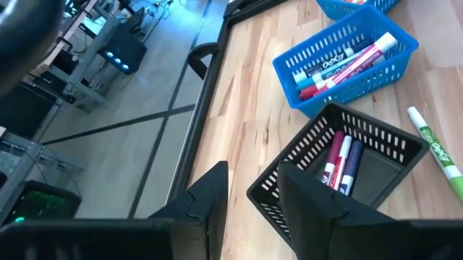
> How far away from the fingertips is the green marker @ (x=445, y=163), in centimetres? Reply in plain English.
The gap from the gripper tips to the green marker @ (x=445, y=163) is around 22.8 cm.
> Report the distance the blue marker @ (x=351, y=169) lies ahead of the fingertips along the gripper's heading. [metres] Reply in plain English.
The remaining forward travel before the fingers are even with the blue marker @ (x=351, y=169) is 0.142 m.
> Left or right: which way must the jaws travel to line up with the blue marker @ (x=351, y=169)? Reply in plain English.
The side of the gripper that the blue marker @ (x=351, y=169) is on is the right.
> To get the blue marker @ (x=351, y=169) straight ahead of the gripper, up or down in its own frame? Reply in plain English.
In the gripper's own frame, the vertical direction toward the blue marker @ (x=351, y=169) is down.
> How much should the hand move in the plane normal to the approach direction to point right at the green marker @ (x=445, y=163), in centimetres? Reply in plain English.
The sideways and vertical offset from the gripper's axis to the green marker @ (x=445, y=163) is 19.6 cm to the right and 5.0 cm down.
